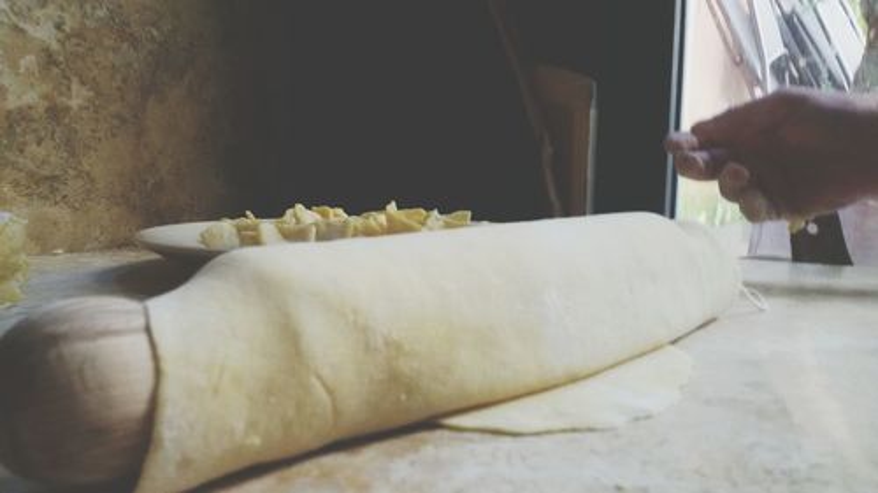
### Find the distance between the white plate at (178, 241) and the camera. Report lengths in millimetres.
895 mm

